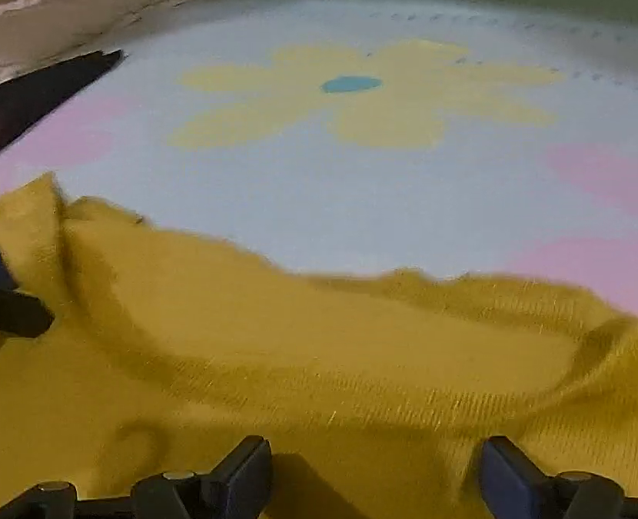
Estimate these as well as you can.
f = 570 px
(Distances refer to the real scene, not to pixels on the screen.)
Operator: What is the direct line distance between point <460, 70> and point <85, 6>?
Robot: My estimate is 55.0 centimeters.
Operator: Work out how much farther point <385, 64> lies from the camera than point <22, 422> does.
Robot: That's about 27.2 centimeters.
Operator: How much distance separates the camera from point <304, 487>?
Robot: It's about 14.1 centimeters away.
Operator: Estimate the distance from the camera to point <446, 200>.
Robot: Looks like 27.7 centimeters.
